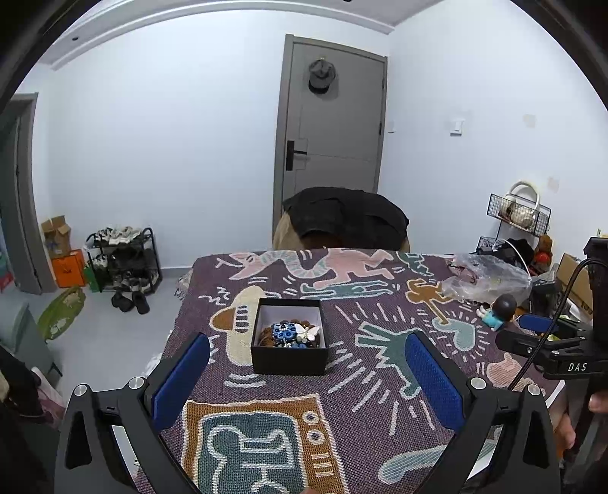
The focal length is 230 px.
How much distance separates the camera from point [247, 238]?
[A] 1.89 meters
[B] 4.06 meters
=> A
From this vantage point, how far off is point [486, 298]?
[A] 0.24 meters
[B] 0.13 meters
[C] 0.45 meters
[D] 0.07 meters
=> C
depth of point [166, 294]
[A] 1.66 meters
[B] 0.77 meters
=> A
